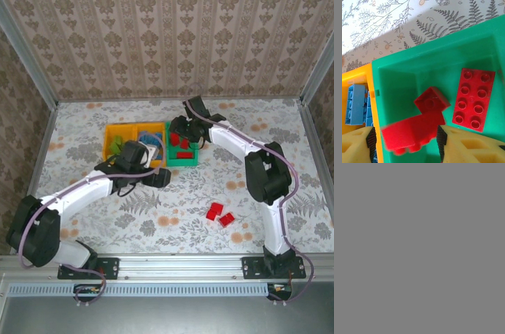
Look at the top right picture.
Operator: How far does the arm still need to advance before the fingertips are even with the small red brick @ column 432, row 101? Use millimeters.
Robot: 66
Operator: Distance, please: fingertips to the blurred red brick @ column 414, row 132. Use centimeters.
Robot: 0.8
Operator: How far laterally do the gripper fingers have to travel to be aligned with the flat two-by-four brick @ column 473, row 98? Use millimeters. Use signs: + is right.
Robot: 71
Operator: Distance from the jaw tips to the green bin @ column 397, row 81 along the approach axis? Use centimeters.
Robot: 7.1
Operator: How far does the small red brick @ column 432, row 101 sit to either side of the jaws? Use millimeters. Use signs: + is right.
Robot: 33
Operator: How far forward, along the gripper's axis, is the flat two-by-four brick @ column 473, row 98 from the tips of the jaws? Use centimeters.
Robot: 4.7
